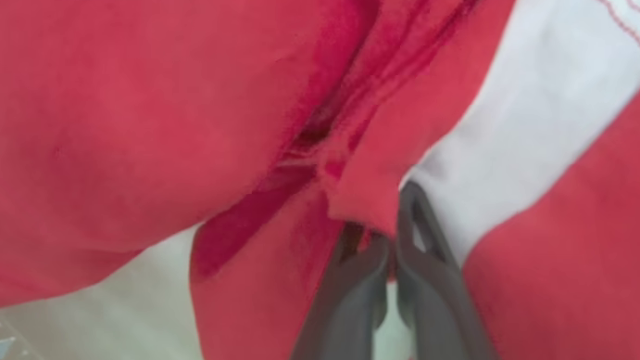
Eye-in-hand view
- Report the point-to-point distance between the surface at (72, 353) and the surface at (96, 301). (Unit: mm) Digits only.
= 19
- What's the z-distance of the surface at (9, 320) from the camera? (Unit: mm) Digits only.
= 180
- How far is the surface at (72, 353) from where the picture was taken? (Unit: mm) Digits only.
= 185
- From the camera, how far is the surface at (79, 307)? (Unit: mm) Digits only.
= 185
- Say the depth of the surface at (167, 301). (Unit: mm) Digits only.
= 190
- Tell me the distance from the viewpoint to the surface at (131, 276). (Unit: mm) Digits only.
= 187
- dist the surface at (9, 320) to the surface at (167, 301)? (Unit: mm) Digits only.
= 51
